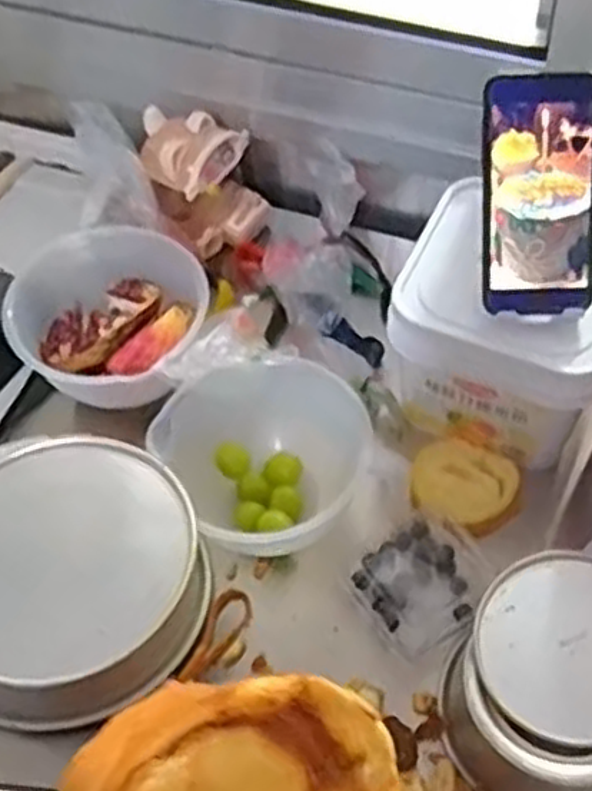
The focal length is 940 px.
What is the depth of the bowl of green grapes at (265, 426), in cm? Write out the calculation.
Edge pixels: (196, 517), (365, 405)
True size ≈ 15.5 cm
Size in the image = √((365 − 196)² + (517 − 405)²) = 203 px
Depth = focal length × true size ÷ size in the image = 940 × 15.5 ÷ 203 = 71.8 cm
